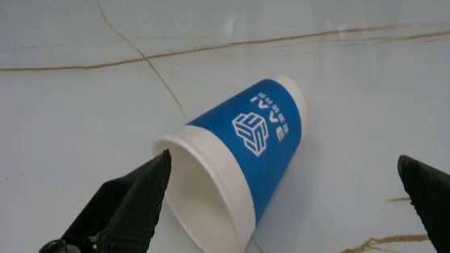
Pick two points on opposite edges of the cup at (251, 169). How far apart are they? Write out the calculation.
True size ≈ 11.0 cm
Endpoints: (176, 215), (300, 140)
Apparent size = √((300 - 176)² + (215 - 140)²) = 145 px
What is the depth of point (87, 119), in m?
0.30
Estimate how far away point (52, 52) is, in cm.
38.5
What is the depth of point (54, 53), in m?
0.38
